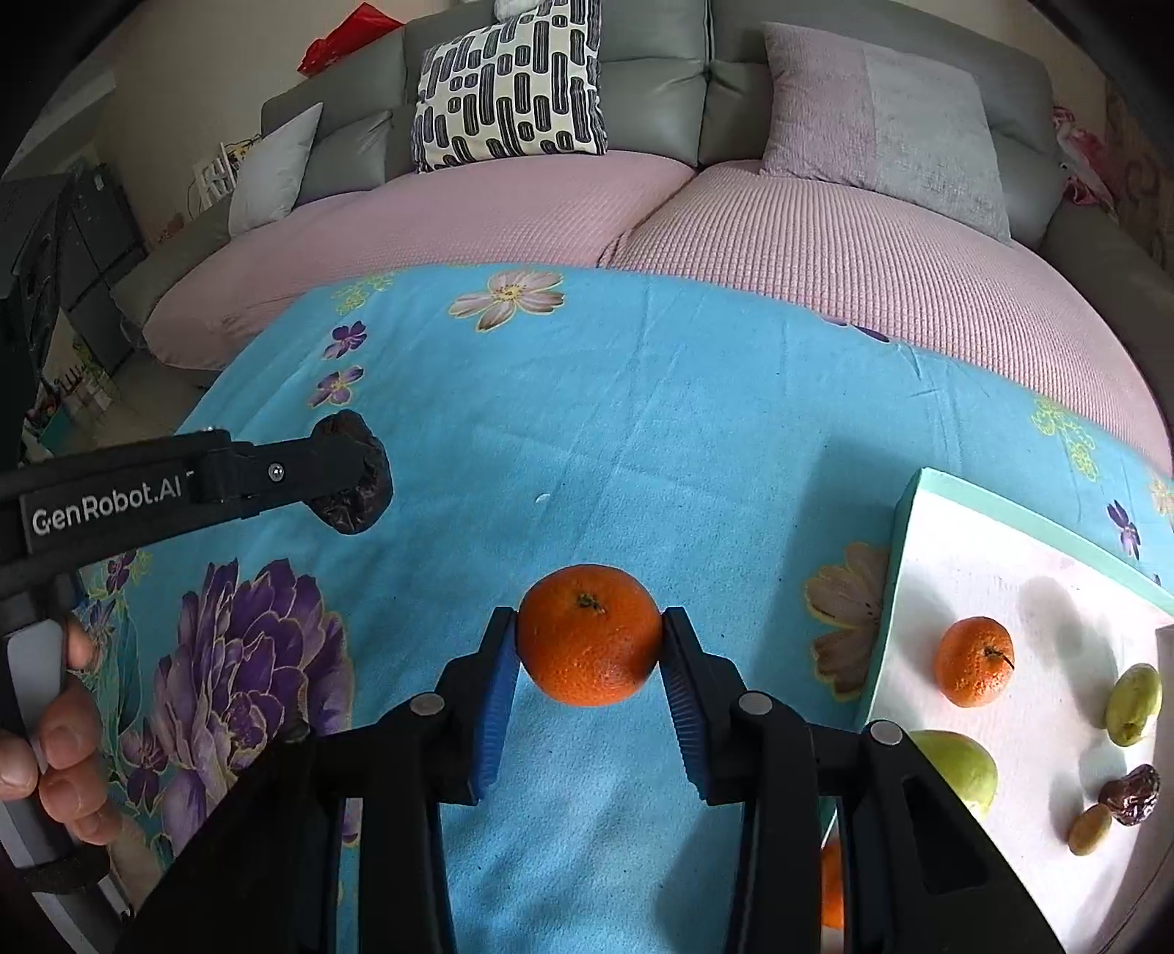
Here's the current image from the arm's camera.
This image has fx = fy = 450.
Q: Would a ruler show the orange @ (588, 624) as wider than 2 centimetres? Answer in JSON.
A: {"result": true}
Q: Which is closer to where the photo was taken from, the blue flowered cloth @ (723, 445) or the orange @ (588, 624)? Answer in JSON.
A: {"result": "orange"}
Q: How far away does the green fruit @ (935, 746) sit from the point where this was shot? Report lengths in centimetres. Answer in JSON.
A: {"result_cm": 9.3}
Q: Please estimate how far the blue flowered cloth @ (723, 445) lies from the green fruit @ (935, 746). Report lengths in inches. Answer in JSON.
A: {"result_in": 6.4}
